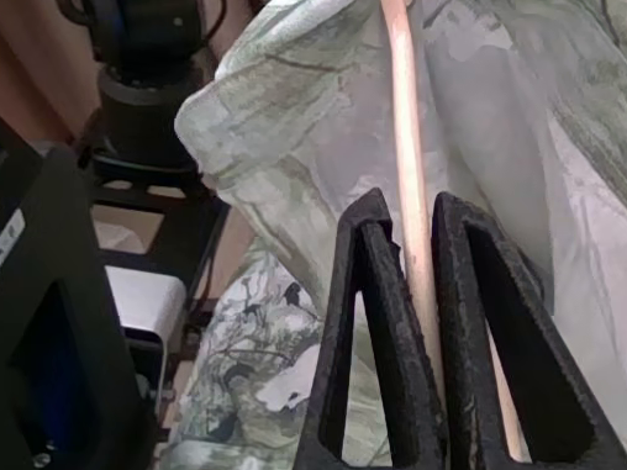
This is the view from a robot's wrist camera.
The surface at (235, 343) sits fifty centimetres from the camera.
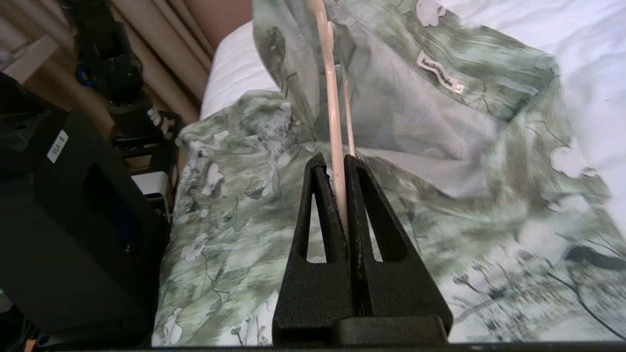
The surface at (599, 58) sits thirty-three centimetres from the camera.
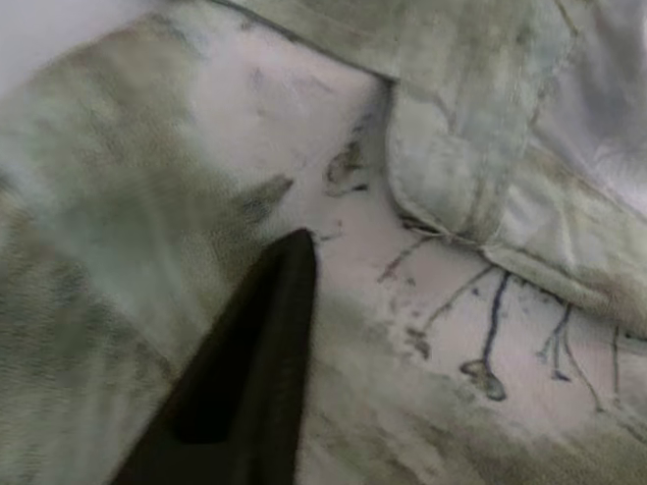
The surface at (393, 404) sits twelve centimetres from the camera.
